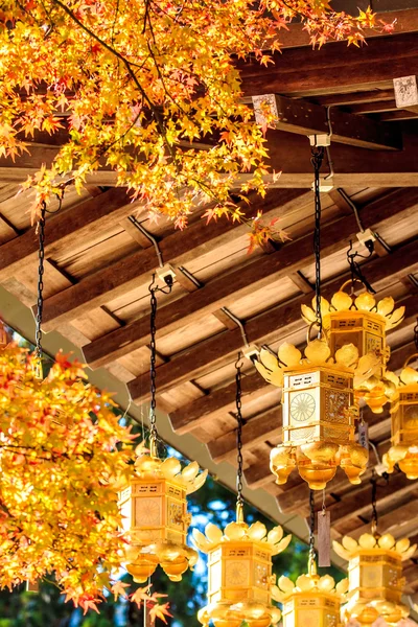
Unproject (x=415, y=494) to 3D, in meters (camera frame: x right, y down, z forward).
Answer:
(1.42, 1.25, 13.19)

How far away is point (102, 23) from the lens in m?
5.39

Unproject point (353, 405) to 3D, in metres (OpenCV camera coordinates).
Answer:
(0.54, 0.35, 7.20)

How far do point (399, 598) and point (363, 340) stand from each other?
2949 millimetres

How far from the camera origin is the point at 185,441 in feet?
37.6

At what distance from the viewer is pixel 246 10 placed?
5737mm

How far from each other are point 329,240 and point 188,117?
10.9 ft

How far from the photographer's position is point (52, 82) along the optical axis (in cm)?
549

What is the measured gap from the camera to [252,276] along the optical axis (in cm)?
924

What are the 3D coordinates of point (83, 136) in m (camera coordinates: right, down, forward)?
(-0.37, -0.52, 5.60)

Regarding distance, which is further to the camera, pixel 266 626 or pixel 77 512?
pixel 266 626

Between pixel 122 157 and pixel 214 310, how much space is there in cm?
416

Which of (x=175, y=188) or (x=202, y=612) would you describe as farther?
(x=202, y=612)

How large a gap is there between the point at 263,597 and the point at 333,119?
2.69 m

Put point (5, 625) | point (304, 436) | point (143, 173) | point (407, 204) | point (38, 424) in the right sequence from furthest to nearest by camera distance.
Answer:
point (5, 625) > point (407, 204) > point (304, 436) > point (143, 173) > point (38, 424)

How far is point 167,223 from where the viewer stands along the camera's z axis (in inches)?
351

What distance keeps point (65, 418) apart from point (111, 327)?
5.32 metres

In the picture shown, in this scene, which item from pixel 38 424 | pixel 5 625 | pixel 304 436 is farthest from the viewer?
pixel 5 625

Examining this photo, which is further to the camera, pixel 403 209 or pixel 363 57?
pixel 403 209

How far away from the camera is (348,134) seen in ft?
23.7

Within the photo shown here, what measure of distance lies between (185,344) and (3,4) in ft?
17.7

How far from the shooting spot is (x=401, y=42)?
6.57 meters

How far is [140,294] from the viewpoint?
9.64m
